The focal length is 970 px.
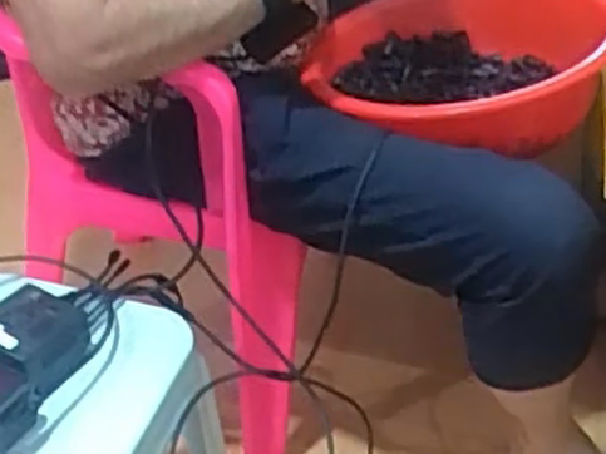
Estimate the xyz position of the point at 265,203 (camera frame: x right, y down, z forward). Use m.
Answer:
(-0.036, -0.022, 0.917)

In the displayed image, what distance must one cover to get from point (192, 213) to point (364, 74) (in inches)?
10.21

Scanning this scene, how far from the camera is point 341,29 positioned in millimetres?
1132

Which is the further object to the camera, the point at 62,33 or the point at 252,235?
the point at 252,235

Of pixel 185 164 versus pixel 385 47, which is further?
pixel 385 47

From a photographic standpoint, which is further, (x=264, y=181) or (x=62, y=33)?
(x=264, y=181)

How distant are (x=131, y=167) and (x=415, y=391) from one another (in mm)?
496

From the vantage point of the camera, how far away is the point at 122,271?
1.03m

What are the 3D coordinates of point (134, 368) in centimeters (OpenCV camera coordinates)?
(-15.5, 13.0, 89.5)

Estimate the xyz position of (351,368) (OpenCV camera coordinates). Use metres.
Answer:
(0.064, 0.185, 1.267)

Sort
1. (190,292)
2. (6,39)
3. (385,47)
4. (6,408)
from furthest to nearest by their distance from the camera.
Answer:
(385,47) → (190,292) → (6,39) → (6,408)

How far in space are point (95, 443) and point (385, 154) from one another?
1.160 feet

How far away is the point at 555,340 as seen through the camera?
83.2cm

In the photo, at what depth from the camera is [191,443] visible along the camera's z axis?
3.624 feet

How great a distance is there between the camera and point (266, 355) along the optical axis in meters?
0.96

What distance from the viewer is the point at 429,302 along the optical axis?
3.885ft

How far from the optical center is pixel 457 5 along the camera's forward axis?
1.13 m

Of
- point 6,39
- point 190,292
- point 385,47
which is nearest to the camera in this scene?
point 6,39

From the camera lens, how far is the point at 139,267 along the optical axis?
102.5 cm

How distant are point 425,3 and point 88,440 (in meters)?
0.64

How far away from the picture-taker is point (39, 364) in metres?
0.84

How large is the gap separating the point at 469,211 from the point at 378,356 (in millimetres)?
484

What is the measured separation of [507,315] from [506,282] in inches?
1.61
